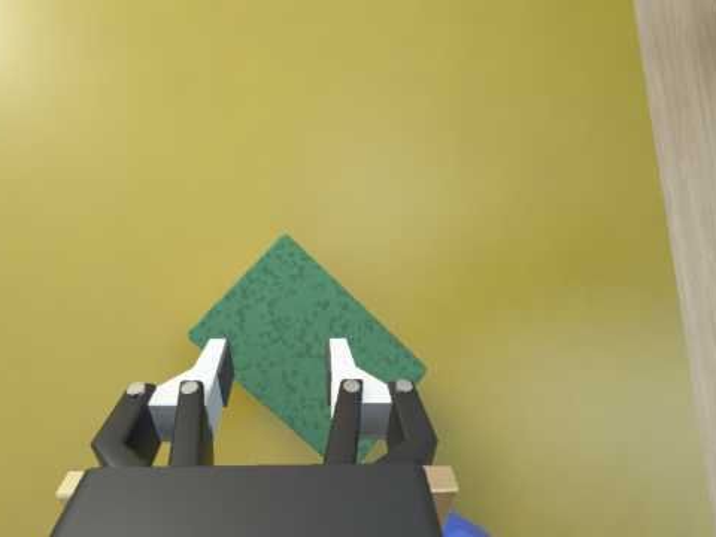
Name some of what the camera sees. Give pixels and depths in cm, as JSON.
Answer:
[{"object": "sponge", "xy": [293, 336], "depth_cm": 16.4}]

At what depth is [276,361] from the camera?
160mm

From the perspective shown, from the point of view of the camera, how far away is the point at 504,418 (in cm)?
24.6

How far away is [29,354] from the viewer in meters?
0.156

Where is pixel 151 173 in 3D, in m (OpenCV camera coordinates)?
(-0.114, -0.052, 0.185)

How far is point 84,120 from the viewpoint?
17.6cm

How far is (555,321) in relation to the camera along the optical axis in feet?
0.885

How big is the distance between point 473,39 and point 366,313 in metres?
0.227

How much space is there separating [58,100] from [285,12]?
0.468ft

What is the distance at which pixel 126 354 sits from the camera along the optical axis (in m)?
0.171

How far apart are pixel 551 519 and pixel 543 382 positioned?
0.086m

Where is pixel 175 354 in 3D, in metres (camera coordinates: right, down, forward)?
(-0.097, 0.045, 0.180)

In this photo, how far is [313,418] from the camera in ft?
0.534

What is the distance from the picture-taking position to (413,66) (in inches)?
10.01
